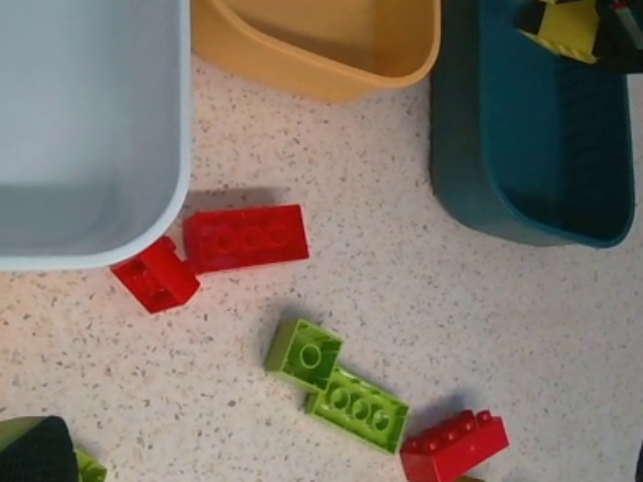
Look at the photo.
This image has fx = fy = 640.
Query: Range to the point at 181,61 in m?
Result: 0.290 m.
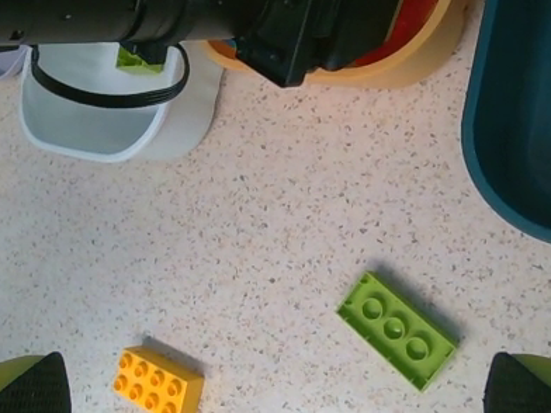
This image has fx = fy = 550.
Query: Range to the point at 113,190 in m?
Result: 0.451 m.
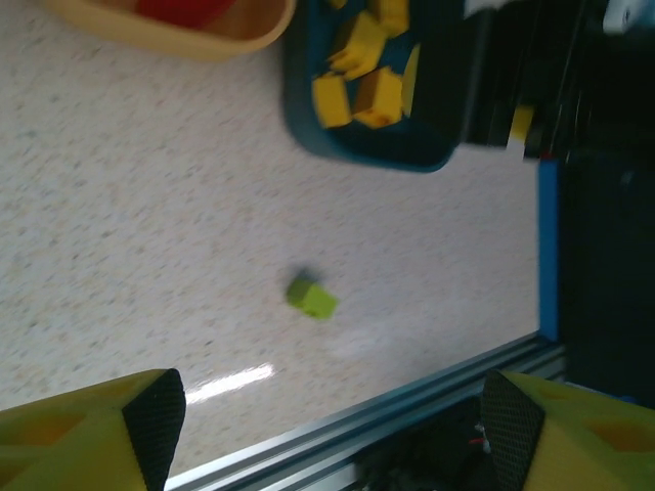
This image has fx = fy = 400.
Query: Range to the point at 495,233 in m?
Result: 0.515 m.
